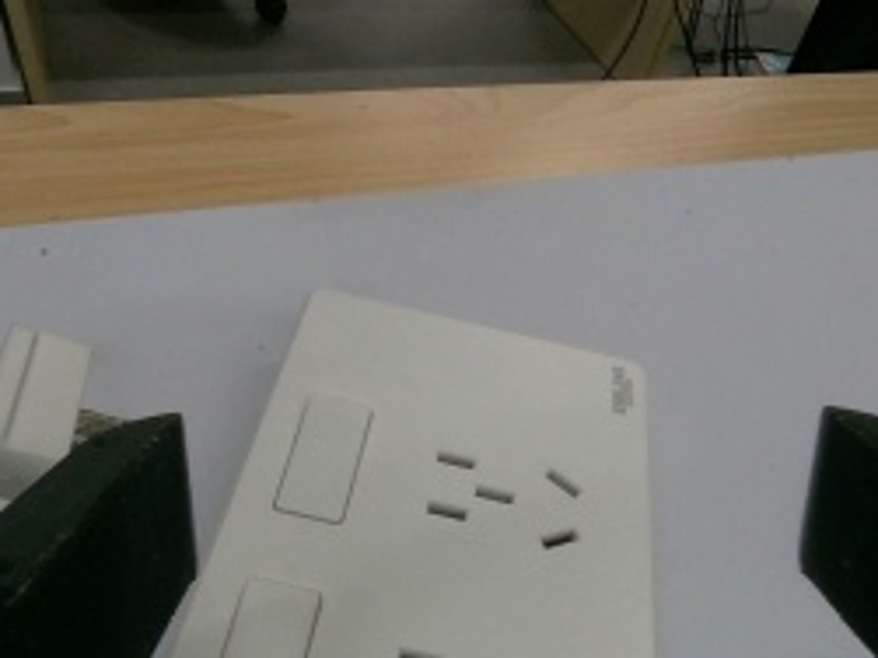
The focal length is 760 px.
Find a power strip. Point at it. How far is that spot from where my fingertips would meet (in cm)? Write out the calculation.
Where the fingertips would meet: pixel (485, 456), depth ≈ 11.4 cm
Power strip: pixel (449, 579), depth ≈ 14.3 cm
Forward = object depth − fingertip depth = 14.3 − 11.4 = 2.9 cm
Right of the fingertips ≈ -0.4 cm
Down from the fingertips ≈ 2.5 cm
Distance = √(forward² + right² + down²) = √(2.9² + (-0.4)² + 2.5²) = 3.8 cm
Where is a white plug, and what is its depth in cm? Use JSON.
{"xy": [29, 407], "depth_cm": 14.1}
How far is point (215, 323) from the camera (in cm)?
20.6
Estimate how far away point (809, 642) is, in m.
0.175
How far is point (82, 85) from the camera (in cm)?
128.5
